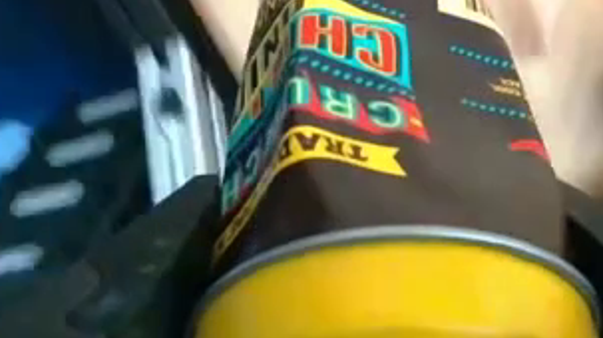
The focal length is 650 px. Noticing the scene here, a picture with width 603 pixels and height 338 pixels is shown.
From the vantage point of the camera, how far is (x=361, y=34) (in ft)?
0.304

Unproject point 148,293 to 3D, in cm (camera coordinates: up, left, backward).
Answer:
(-1.2, 1.5, -6.6)

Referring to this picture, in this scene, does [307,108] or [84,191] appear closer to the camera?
[307,108]

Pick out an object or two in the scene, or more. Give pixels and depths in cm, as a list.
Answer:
- small round spice jar [393, 215]: 6.7 cm

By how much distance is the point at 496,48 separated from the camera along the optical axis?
0.103m

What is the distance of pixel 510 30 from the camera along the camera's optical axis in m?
0.185

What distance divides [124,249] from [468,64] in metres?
0.055

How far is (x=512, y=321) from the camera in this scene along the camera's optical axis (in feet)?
0.208

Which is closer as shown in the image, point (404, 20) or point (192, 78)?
point (404, 20)

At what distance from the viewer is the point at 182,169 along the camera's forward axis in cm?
20.1

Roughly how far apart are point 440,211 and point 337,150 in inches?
0.53

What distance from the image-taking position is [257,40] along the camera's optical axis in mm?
107

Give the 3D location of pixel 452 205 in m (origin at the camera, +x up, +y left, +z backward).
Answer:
(-0.004, -0.016, -0.070)

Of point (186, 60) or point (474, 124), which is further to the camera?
point (186, 60)

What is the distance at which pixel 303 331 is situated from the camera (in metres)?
0.062

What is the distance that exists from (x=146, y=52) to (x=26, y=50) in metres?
0.200

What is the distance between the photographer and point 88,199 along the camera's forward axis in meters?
0.334

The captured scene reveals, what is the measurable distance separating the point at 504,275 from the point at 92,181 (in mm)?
309
